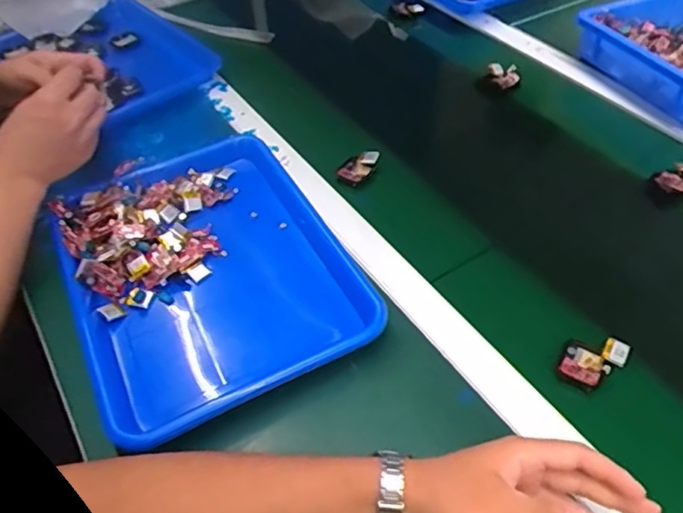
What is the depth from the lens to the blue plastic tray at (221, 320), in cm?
60.1
